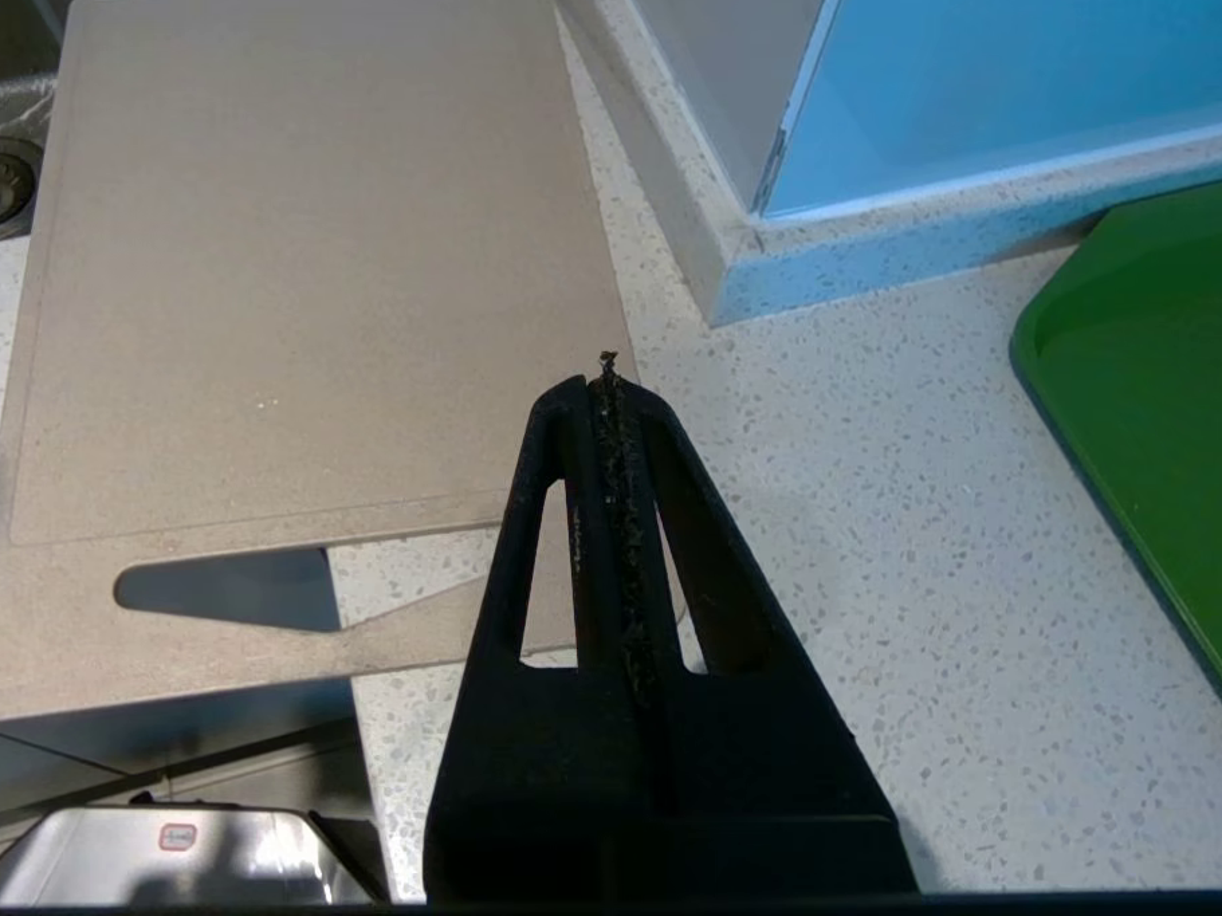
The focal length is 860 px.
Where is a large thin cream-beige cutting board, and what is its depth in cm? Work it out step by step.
Pixel: (301, 258)
Endpoints: (10, 357), (623, 307)
Size in the image = √((623 - 10)² + (357 - 307)²) = 615 px
Actual size ≈ 25.1 cm
Depth = focal length · actual size / size in the image = 860 · 25.1 / 615 = 35.1 cm
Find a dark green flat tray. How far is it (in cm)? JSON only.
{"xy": [1213, 419], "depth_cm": 32.5}
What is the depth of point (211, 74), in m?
0.417
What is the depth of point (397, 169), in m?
0.386
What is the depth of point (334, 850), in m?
0.854
